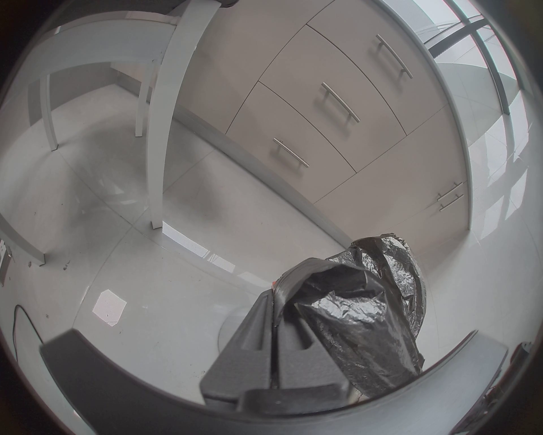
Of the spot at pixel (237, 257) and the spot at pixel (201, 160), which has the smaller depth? The spot at pixel (237, 257).
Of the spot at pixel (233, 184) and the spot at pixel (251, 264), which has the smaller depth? The spot at pixel (251, 264).
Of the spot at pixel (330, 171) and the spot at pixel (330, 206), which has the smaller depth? The spot at pixel (330, 171).
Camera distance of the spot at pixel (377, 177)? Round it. 46 cm.
